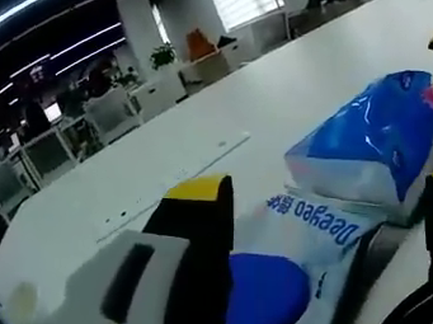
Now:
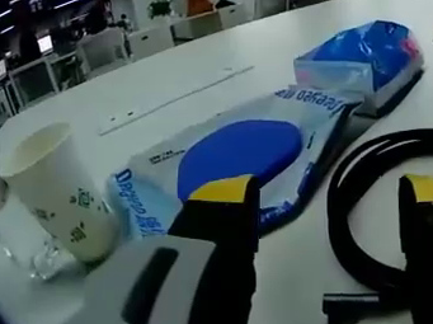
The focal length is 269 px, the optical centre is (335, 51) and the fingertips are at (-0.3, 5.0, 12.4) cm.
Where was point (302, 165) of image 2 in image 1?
out of view
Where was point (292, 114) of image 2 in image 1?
[291, 243]
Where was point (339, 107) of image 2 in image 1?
[353, 240]
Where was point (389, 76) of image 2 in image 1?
[417, 166]
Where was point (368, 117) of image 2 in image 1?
[397, 227]
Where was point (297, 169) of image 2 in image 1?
out of view
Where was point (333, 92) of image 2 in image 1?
[342, 204]
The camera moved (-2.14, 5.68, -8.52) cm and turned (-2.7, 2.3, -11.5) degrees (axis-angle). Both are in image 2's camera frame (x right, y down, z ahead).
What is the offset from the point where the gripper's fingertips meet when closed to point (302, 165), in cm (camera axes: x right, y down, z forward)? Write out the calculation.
Same point in image 1: out of view, so can't triangulate
Depth ~ 17.5 cm
Right of the camera ~ -2.3 cm
Down from the camera ~ 7.9 cm
From the fingertips = (right, down, depth) - fingertips = (-2.3, 7.9, 17.5) - (-0.3, 5.0, 12.4) = (-2.0, 2.9, 5.1) cm
Between the fingers? no
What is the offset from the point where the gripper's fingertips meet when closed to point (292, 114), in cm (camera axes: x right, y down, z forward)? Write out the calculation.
Same point in image 1: (291, 243)
Lens distortion: too large to triangulate
Depth ~ 24.0 cm
Right of the camera ~ -4.0 cm
Down from the camera ~ 5.8 cm
From the fingertips = (right, down, depth) - fingertips = (-4.0, 5.8, 24.0) - (-0.3, 5.0, 12.4) = (-3.7, 0.8, 11.6) cm
Between the fingers? no
